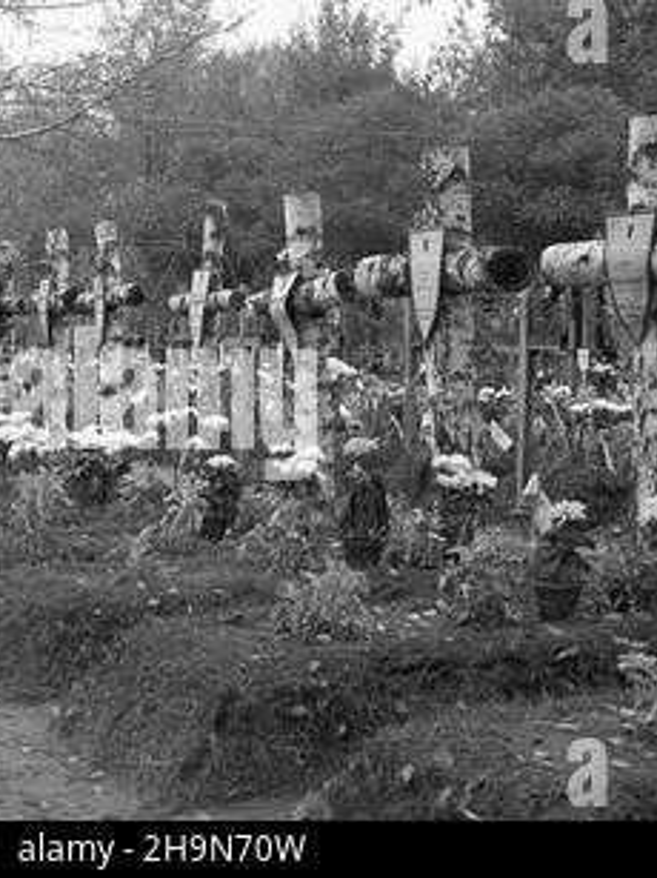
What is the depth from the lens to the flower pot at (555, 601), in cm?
563.7
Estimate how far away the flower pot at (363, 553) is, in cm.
671.1
